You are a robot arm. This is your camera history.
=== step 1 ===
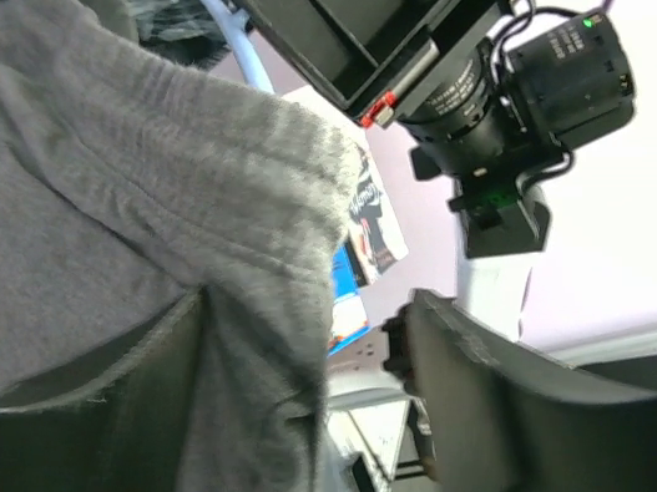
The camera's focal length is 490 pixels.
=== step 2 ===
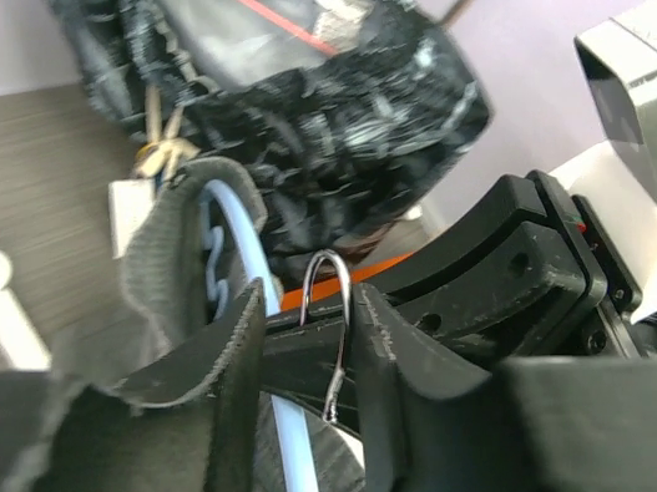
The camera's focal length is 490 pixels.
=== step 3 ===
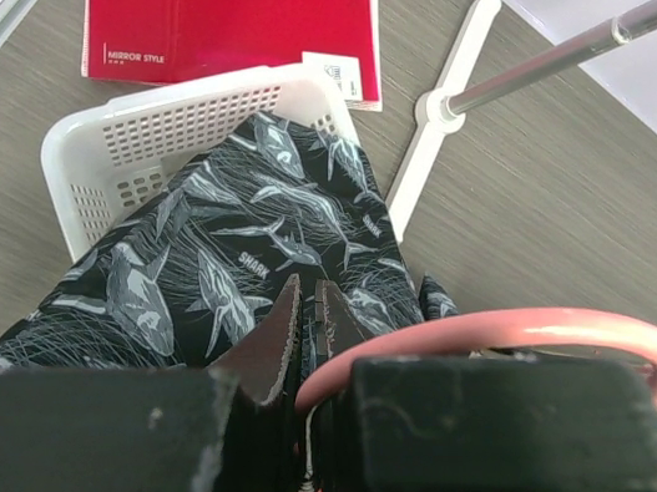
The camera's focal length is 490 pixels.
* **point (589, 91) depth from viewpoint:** 72.2 centimetres.
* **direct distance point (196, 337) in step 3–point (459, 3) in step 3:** 56.8 centimetres.
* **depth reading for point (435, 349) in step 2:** 9.5 centimetres.
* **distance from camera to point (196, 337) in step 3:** 32.6 centimetres.
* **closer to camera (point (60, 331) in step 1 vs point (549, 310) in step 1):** Point (60, 331) in step 1.
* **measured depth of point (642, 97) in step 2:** 10.8 centimetres.
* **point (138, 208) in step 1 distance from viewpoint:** 13.4 centimetres.
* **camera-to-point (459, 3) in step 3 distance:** 64.5 centimetres.
